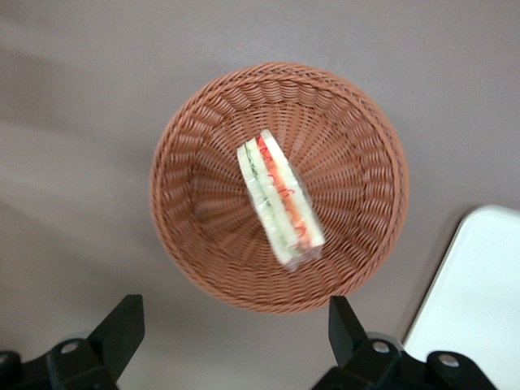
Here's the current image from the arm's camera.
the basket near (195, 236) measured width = 289 mm
